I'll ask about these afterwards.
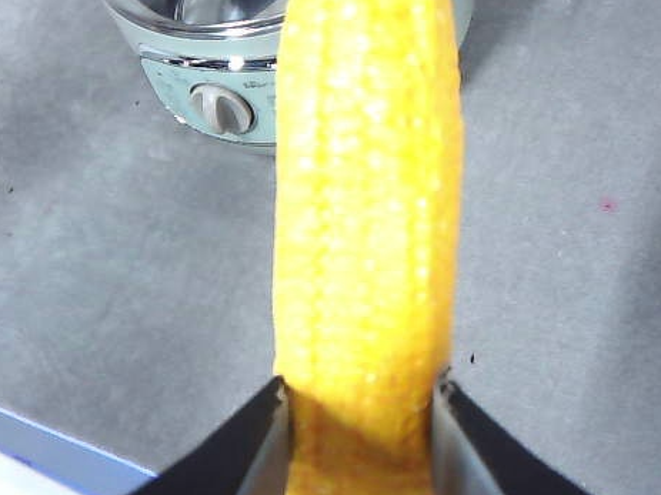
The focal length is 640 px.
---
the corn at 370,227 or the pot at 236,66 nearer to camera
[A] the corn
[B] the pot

[A]

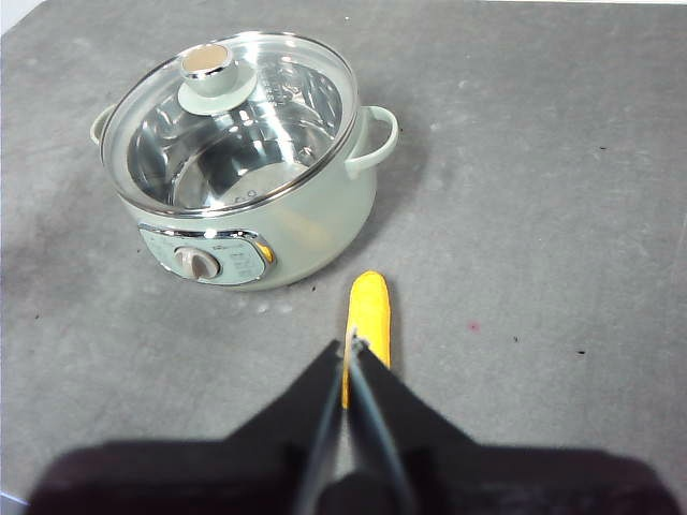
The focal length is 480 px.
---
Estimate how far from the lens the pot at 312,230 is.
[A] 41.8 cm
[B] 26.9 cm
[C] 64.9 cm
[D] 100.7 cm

[A]

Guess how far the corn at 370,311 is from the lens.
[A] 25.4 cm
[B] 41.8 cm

[B]

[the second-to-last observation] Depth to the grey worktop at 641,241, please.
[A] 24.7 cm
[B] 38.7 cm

[B]

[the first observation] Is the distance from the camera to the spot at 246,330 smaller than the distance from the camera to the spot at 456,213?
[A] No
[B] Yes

[A]

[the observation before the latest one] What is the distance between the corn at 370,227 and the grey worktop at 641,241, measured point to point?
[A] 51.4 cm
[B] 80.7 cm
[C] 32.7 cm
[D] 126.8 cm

[C]

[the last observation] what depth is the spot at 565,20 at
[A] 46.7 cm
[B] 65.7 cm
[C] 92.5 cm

[B]

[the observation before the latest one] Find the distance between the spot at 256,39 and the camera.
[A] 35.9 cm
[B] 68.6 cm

[A]

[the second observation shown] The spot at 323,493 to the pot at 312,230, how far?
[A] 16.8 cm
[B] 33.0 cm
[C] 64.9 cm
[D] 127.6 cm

[B]

